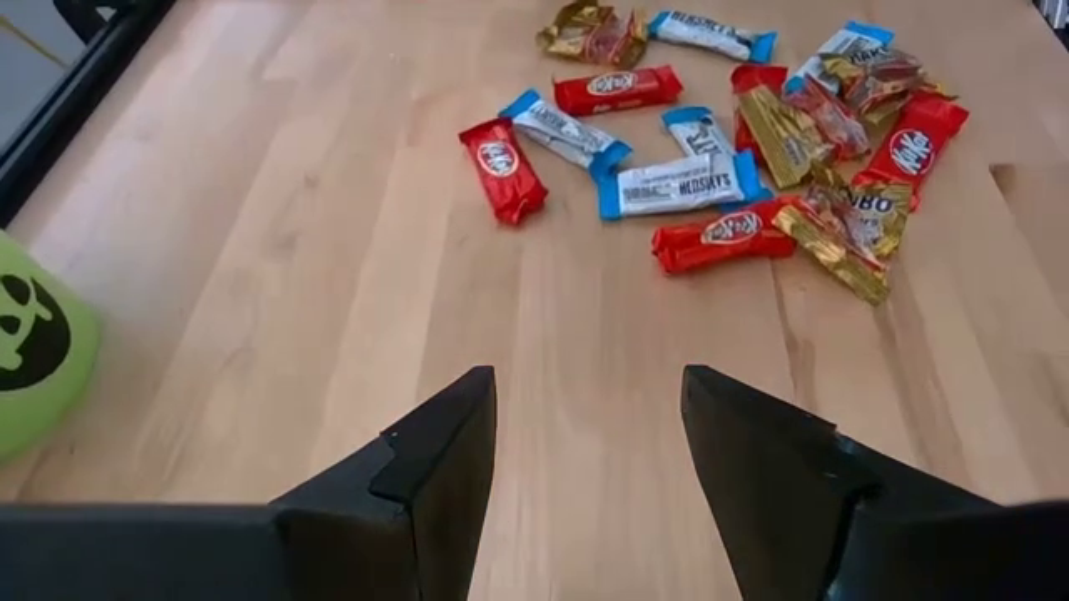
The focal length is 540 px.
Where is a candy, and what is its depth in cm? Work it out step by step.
Pixel: (513, 189)
Edges: (482, 182), (526, 159)
Apparent size = √((526 - 482)² + (182 - 159)²) = 50 px
Physical size ≈ 3.1 cm
Distance from the camera = focal length · physical size / apparent size = 540 · 3.1 / 50 = 33.5 cm
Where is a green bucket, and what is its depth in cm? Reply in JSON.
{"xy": [50, 331], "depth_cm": 26.9}
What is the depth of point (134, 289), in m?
0.323
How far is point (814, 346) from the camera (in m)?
0.273
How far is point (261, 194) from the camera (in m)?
0.358
